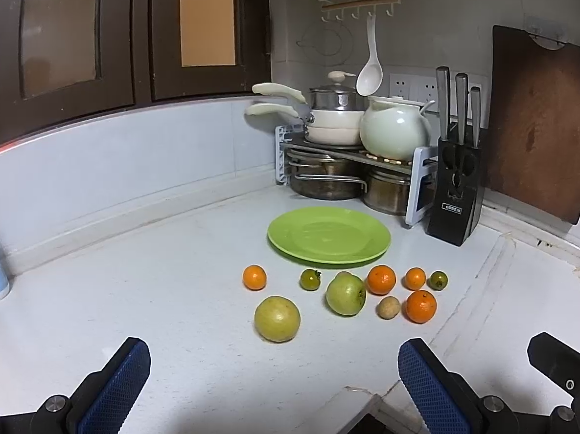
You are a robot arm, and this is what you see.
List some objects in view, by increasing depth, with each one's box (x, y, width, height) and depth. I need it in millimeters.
- yellow-green round fruit: [254, 296, 47, 47]; 310 mm
- orange: [404, 290, 33, 34]; 333 mm
- yellow-green round fruit: [325, 271, 41, 45]; 345 mm
- yellow-green round fruit: [376, 296, 25, 24]; 347 mm
- orange: [367, 265, 29, 31]; 381 mm
- yellow-green round fruit: [427, 271, 21, 20]; 389 mm
- orange: [403, 267, 23, 24]; 392 mm
- small green fruit: [300, 269, 21, 22]; 403 mm
- orange: [243, 265, 24, 25]; 404 mm
- black knife block: [427, 126, 57, 120]; 498 mm
- green plate: [267, 207, 124, 58]; 548 mm
- white ladle: [356, 14, 27, 82]; 595 mm

